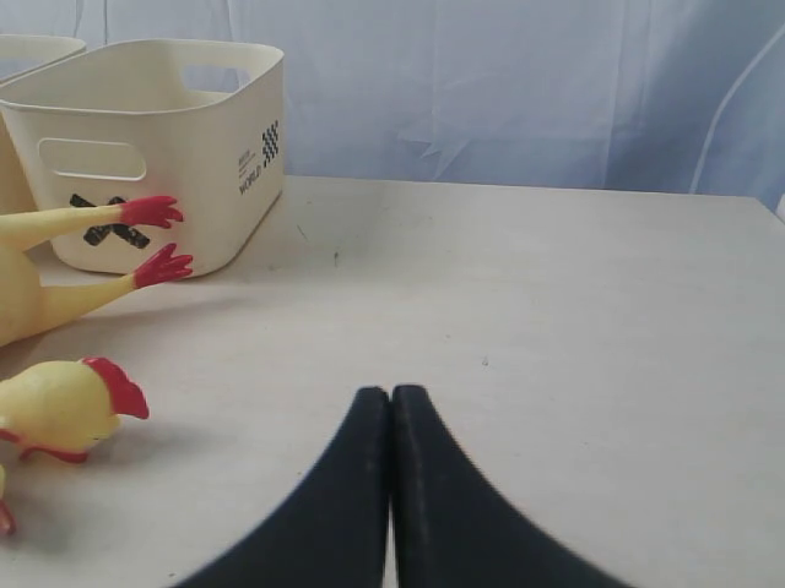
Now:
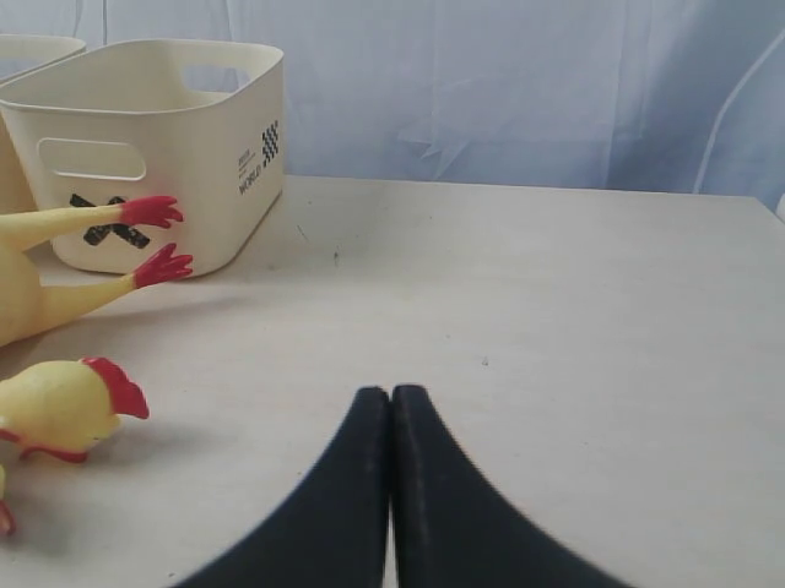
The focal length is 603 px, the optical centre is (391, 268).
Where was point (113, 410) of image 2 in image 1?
[113, 411]
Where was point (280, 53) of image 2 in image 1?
[280, 53]
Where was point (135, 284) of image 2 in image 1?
[135, 285]
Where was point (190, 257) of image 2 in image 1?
[190, 257]
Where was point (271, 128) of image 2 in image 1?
[271, 128]
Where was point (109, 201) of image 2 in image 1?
[110, 201]
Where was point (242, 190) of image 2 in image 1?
[242, 190]
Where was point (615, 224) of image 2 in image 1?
[614, 224]
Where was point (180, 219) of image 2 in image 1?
[181, 220]
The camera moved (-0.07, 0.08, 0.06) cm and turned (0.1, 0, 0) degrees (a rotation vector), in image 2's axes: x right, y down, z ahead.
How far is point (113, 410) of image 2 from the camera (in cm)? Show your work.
Same point in image 1: (113, 411)
Lens distortion: small
Corrected for the turn = (113, 411) rotated by (-0.1, 0, 0) degrees = (113, 412)
Shift in y = 412 - 410 = 2 px, too small to triangulate
Depth by eye ≈ 32.6 cm
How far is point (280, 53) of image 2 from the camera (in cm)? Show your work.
Same point in image 1: (280, 53)
Lens distortion: small
Corrected for the turn = (280, 53) rotated by (-0.1, 0, 0) degrees = (280, 54)
Shift in y = 54 - 53 = 1 px, too small to triangulate
Depth by eye ≈ 58.6 cm
